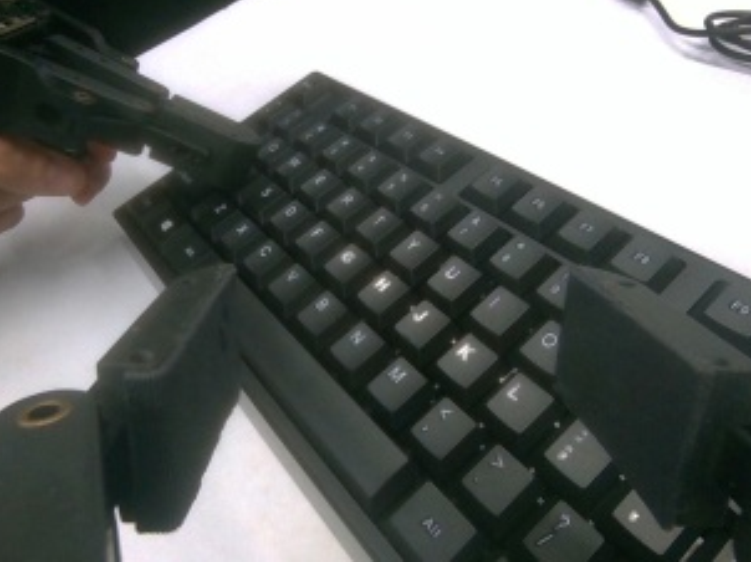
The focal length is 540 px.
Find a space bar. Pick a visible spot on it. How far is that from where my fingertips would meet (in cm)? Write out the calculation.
Where the fingertips would meet: at (392, 295), depth ~ 11.2 cm
Space bar: at (349, 441), depth ~ 15.1 cm
Forward = object depth - fingertip depth = 15.1 - 11.2 = 3.9 cm
Right of the fingertips ~ -0.9 cm
Down from the fingertips ~ 4.3 cm
Total distance = sqrt(forward**2 + right**2 + down**2) = sqrt(3.9**2 + (-0.9)**2 + 4.3**2) = 5.9 cm
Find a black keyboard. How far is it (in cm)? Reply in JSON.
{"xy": [404, 244], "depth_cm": 18.9}
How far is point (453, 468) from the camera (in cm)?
14.0
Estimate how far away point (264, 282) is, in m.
0.20
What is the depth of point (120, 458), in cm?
6.4
